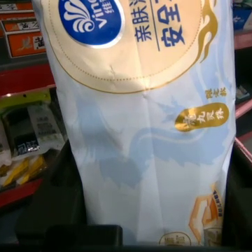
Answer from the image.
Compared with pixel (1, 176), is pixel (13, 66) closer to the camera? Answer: Yes
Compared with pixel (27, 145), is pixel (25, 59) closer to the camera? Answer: Yes
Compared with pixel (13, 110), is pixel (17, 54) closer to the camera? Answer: Yes
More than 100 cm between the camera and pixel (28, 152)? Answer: No
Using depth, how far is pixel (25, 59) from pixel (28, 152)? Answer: 33.2 cm
